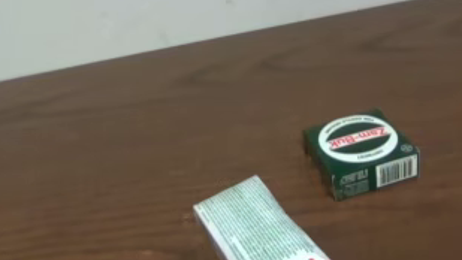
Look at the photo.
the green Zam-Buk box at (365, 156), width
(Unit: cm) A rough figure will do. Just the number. 6
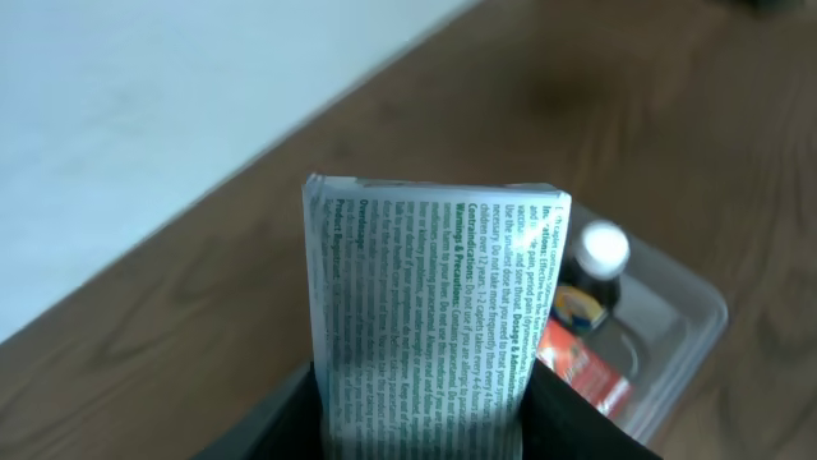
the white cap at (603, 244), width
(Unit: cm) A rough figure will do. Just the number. 3
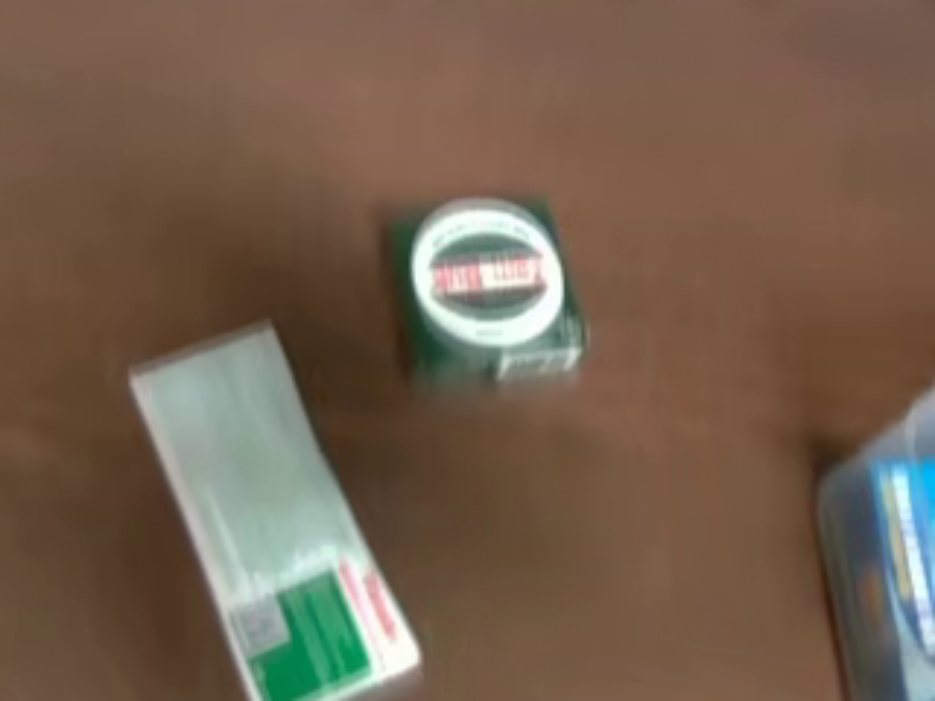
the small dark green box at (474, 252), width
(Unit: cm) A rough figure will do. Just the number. 6
